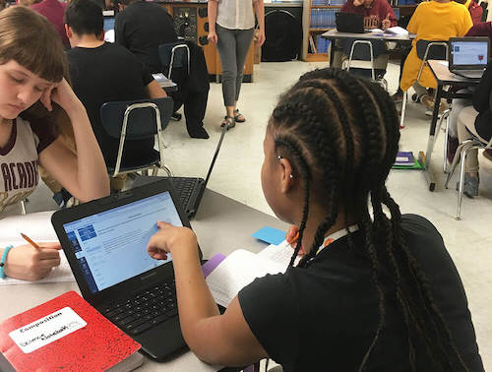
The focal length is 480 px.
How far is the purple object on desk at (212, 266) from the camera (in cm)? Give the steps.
Endpoints: (204, 276), (225, 256)
Real size ≈ 6.9 cm
Size in the image = √((225 - 204)² + (276 - 256)²) = 29 px
Distance from the camera = focal length × real size / size in the image = 480 × 6.9 / 29 = 114.2 cm
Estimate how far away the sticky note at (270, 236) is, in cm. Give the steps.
Endpoints: (255, 231), (284, 240)
Real size ≈ 7.9 cm
Size in the image = √((284 - 255)² + (240 - 231)²) = 30 px
Distance from the camera = focal length × real size / size in the image = 480 × 7.9 / 30 = 126.4 cm
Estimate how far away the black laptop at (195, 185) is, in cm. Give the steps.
Endpoints: (227, 123), (191, 218)
Real size ≈ 30.7 cm
Size in the image = √((227 - 191)² + (218 - 123)²) = 102 px
Distance from the camera = focal length × real size / size in the image = 480 × 30.7 / 102 = 144.5 cm
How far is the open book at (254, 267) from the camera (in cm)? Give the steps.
Endpoints: (210, 292), (289, 244)
Real size ≈ 21.1 cm
Size in the image = √((289 - 210)² + (292 - 244)²) = 92 px
Distance from the camera = focal length × real size / size in the image = 480 × 21.1 / 92 = 110.1 cm
